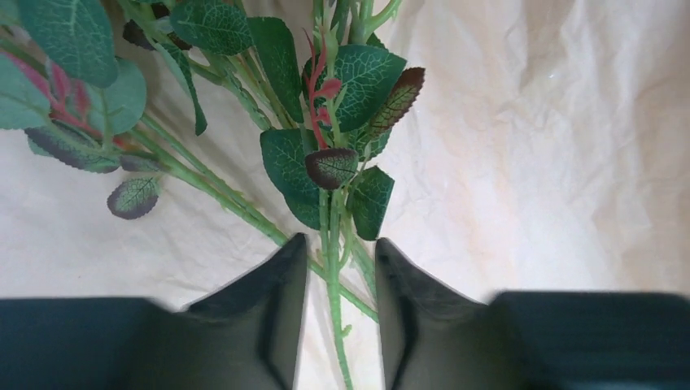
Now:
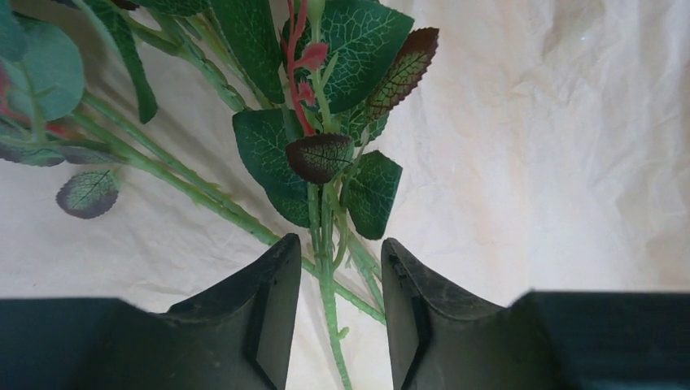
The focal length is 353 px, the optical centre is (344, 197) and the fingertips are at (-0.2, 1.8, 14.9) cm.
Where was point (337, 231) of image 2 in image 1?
[342, 236]
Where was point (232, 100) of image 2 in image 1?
[260, 120]
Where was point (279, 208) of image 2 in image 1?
[294, 211]
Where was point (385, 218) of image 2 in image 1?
[379, 222]
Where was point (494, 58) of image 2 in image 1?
[478, 90]
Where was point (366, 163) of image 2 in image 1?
[367, 176]
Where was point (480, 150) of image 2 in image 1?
[469, 169]
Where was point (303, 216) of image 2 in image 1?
[314, 219]
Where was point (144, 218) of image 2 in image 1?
[176, 222]
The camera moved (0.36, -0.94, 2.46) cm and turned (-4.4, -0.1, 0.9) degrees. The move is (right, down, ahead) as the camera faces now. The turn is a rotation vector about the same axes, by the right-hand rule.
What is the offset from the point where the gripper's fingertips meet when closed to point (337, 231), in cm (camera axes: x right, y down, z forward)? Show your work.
Same point in image 1: (342, 236)
Lens distortion: small
Corrected for the turn = (342, 236) rotated by (4.4, 0.1, -0.9) degrees = (343, 209)
Shift in y = 209 - 231 = -22 px
Pixels from centre = 209 - 197 = 12 px
Depth = (focal length * move down - pixels from centre * move ahead) / shift = (353 * (-0.94) - 12 * 2.46) / (-22) = (-331.82 - 29.52) / (-22) = -361.34 / (-22) = 16.4 cm
Right of the camera = (x - centre x) * depth / focal length = (337 - 344) * 16.4 / 353 = -0.3 cm
Down from the camera = (y - centre y) * depth / focal length = (231 - 197) * 16.4 / 353 = 1.6 cm
Offset = (right, down, depth) - fingertips = (-0.3, 1.6, 16.4) - (-0.2, 1.8, 14.9) = (-0.1, -0.2, 1.5) cm
Between the fingers? maybe
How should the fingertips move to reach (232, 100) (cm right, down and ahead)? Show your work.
Same point in image 1: (260, 120)
Lens distortion: small
Corrected for the turn = (260, 120) rotated by (4.4, 0.1, -0.9) degrees = (258, 92)
Shift in x = 258 - 232 = 26 px
Pixels from centre = 258 - 344 = -86 px
Depth = (focal length * move right - pixels from centre * move ahead) / shift = (353 * 0.36 - (-86) * 2.46) / 26 = (127.08 - (-211.56)) / 26 = 338.64 / 26 = 13.0 cm
Right of the camera = (x - centre x) * depth / focal length = (232 - 344) * 13.0 / 353 = -4.1 cm
Down from the camera = (y - centre y) * depth / focal length = (100 - 197) * 13.0 / 353 = -3.6 cm
Offset = (right, down, depth) - fingertips = (-4.1, -3.6, 13.0) - (-0.2, 1.8, 14.9) = (-3.9, -5.4, -1.9) cm
Between the fingers? no
